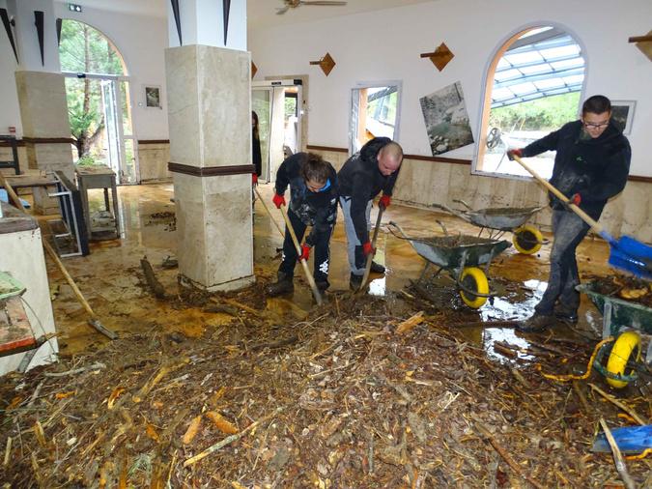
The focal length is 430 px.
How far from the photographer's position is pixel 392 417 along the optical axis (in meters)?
2.15

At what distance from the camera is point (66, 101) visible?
23.7ft

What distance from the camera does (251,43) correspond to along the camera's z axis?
11.5 m

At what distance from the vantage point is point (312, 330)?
3.11m

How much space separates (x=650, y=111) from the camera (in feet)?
19.0

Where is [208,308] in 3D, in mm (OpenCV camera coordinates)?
(-1055, 575, 3832)

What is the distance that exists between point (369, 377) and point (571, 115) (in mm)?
7875

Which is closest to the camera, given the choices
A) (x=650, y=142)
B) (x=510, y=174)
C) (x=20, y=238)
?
(x=20, y=238)

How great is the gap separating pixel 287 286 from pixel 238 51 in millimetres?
2221

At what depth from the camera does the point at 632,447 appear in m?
2.08

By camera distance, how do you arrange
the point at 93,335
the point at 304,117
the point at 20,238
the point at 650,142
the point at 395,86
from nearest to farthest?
the point at 20,238
the point at 93,335
the point at 650,142
the point at 395,86
the point at 304,117

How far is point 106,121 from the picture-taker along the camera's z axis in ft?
33.4

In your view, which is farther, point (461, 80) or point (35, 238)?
point (461, 80)

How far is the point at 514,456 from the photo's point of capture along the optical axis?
6.66 feet

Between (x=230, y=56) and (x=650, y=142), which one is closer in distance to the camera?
(x=230, y=56)

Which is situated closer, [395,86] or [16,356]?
[16,356]

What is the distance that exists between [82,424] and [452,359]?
2.06 metres

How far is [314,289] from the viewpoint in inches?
152

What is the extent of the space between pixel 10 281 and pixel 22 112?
21.7ft

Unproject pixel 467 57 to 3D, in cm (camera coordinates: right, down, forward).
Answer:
(246, -326, 745)

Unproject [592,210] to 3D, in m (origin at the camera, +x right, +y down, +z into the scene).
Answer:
(2.19, -0.28, 3.52)

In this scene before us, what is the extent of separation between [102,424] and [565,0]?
7637mm

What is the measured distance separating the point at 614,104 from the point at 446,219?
3017mm
